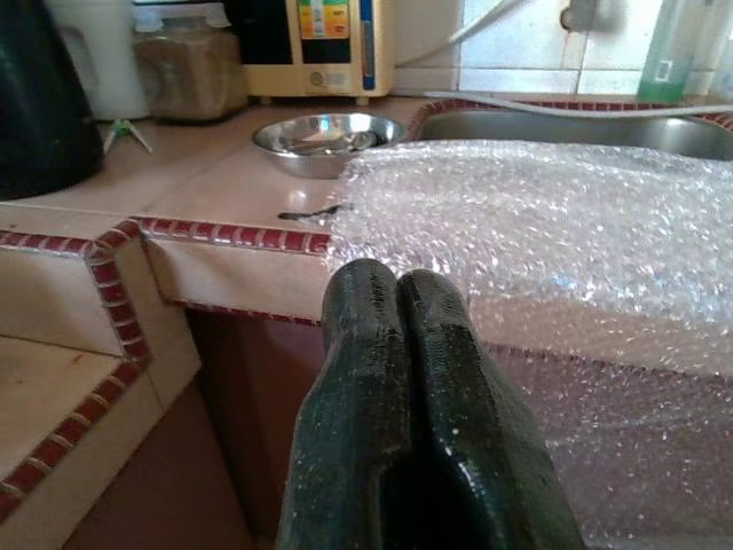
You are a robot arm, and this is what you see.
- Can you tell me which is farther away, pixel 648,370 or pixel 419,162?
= pixel 419,162
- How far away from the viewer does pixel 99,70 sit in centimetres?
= 63.9
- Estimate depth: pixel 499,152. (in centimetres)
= 41.6
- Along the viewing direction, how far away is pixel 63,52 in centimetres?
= 46.3
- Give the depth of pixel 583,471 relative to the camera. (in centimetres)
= 41.9
